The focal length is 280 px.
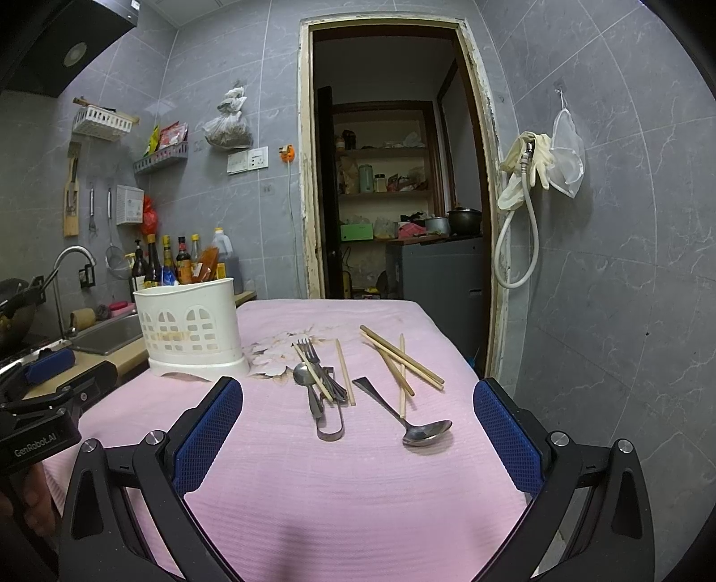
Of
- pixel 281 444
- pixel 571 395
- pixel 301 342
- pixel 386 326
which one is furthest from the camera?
pixel 571 395

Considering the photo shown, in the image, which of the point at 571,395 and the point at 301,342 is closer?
the point at 301,342

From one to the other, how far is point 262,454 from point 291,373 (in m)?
0.160

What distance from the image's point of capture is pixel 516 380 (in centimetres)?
101.4

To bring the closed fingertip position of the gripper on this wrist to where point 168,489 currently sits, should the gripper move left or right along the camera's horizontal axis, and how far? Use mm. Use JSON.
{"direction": "left", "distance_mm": 46}

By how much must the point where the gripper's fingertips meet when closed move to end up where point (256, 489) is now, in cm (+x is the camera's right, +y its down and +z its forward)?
(-7.2, 10.0, 2.5)

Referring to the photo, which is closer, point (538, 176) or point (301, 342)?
point (301, 342)

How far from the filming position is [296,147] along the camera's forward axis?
2.900 feet

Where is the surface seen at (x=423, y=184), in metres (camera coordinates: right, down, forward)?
(0.563, -0.950, 2.101)

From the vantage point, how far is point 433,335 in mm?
429

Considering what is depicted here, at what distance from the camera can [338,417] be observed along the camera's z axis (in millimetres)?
249

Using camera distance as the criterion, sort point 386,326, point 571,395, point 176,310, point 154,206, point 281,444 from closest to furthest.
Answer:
point 281,444 < point 176,310 < point 386,326 < point 571,395 < point 154,206

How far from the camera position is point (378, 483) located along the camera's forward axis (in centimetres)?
16.3

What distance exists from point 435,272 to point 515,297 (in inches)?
17.88

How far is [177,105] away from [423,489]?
1.510 metres

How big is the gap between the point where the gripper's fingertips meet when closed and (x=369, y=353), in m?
0.264

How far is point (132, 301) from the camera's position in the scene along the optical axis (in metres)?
0.843

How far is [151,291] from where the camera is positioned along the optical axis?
349 mm

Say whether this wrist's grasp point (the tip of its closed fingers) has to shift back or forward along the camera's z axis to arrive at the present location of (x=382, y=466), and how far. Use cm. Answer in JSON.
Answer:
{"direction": "forward", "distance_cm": 5.1}

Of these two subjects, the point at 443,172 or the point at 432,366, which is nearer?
the point at 432,366

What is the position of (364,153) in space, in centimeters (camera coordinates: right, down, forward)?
(7.6, -119.6, 204.6)

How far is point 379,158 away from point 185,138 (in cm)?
162.1

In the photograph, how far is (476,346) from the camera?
1.384 metres

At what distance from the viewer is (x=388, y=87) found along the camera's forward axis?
1.811 meters

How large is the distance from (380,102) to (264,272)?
187.0 centimetres

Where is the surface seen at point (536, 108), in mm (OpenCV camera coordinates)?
(630, -663, 625)

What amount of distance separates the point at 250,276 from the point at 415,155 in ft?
5.900
